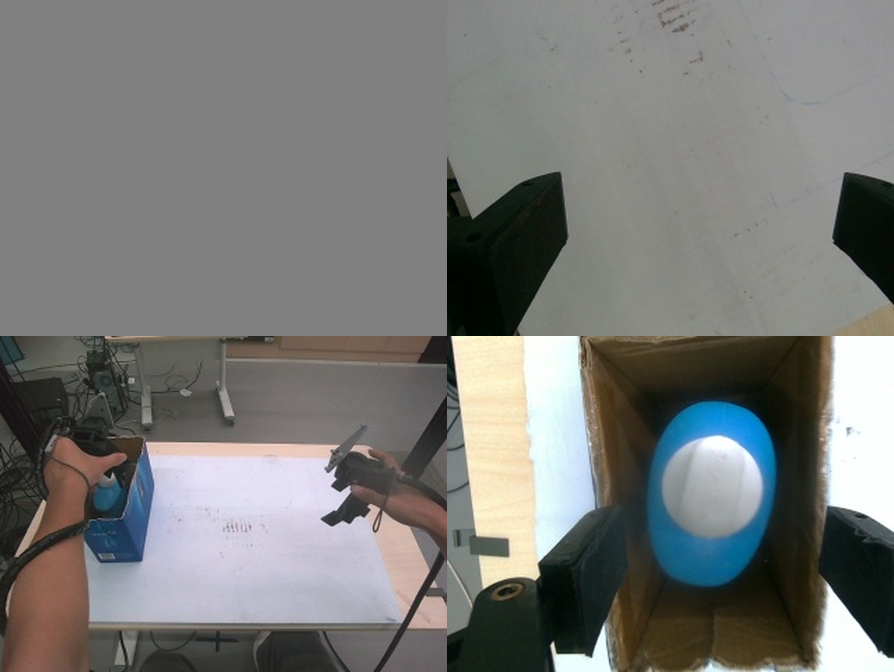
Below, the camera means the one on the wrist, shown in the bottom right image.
Checking: how far is the white cap at (713, 486) from my camera right now, in millimetres?
91
What is the distance between point (528, 475) and the white cap at (713, 486), measured point to point, in millimetres?
294
Based on this photo, what's the distance between point (458, 447) and the bottle at (683, 546), in millimetres?
1209
How far off is point (584, 544) from point (482, 361), in millimetres?
341
